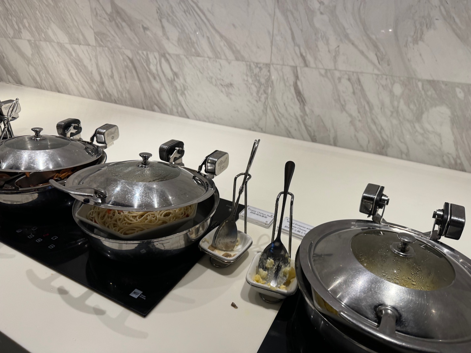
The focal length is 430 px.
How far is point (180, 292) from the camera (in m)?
0.91
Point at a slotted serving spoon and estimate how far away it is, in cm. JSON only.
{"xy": [276, 244], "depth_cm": 89.2}
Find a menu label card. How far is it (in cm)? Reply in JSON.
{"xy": [257, 216], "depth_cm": 119.3}
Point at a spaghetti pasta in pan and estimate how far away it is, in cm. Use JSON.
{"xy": [145, 202], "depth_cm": 88.8}
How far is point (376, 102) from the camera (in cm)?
167.2
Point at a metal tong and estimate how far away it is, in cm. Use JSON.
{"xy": [229, 224], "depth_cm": 96.4}
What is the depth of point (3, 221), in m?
1.12
